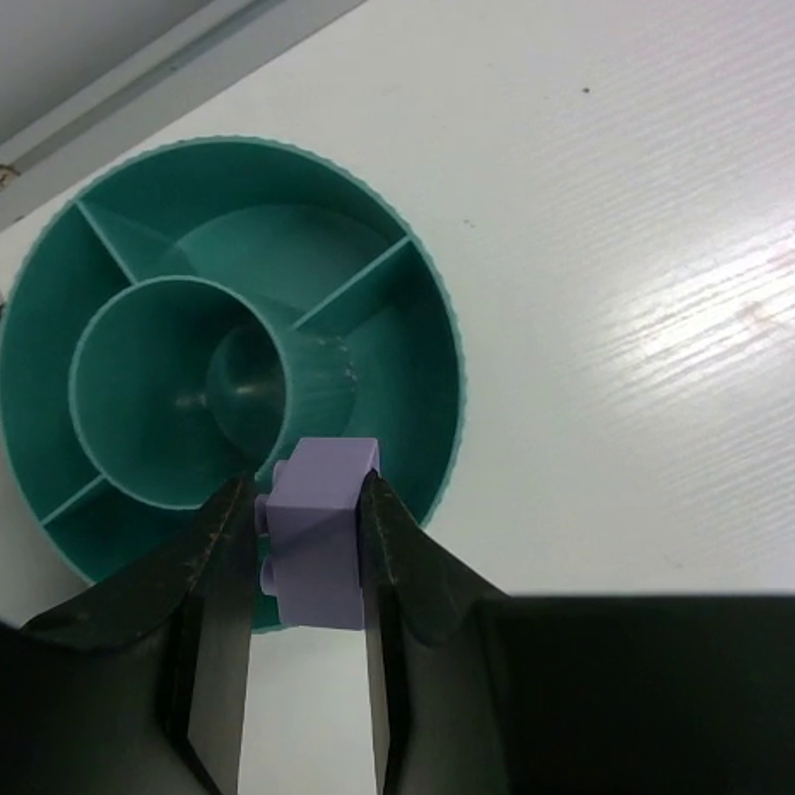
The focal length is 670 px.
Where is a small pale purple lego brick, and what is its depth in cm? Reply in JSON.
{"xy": [312, 565], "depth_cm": 14.1}
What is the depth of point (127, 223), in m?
0.224
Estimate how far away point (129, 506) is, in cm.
24.2
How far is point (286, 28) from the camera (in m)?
0.293
